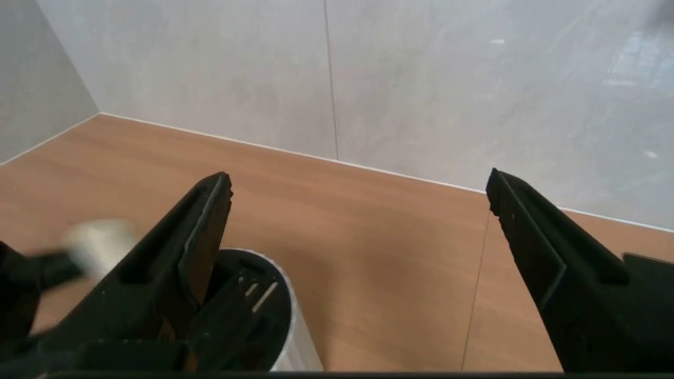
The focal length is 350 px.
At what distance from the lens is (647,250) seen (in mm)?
509

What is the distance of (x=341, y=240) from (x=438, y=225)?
16.9 centimetres

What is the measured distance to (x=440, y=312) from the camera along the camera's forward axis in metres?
0.471

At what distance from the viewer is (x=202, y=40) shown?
662 millimetres

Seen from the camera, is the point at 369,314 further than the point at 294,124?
No

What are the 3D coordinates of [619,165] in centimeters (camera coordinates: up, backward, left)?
(3.2, -47.5, -39.7)

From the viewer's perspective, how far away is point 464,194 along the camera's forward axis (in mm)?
625

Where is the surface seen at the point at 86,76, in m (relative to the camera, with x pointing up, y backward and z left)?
(0.302, -0.921, 0.665)

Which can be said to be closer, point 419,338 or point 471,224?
point 419,338

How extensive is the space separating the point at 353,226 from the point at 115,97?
76.7 centimetres

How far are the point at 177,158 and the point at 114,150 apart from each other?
0.688 ft

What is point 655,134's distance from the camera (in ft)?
1.417

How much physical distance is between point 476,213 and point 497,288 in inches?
6.09

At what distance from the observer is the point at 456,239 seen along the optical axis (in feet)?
1.858

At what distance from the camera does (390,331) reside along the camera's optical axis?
0.458 m

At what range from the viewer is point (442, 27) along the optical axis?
46.6 centimetres

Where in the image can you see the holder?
[268, 310]
